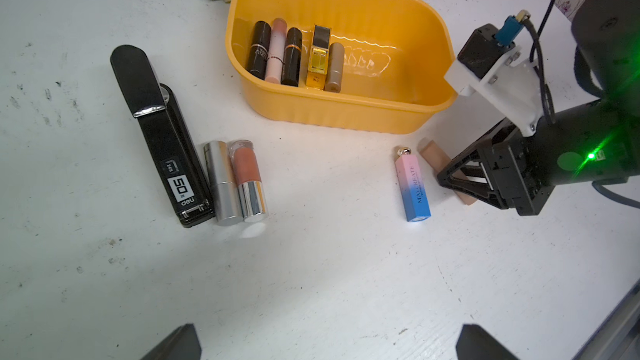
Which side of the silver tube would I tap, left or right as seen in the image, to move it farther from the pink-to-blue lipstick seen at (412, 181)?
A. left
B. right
B
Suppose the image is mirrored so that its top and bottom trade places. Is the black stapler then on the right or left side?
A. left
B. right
A
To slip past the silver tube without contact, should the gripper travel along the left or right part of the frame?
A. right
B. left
A
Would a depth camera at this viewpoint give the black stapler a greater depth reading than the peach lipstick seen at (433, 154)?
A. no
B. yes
A
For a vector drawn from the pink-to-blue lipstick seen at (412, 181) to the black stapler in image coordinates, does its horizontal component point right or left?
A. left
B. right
A
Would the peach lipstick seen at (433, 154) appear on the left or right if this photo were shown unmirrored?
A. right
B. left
A
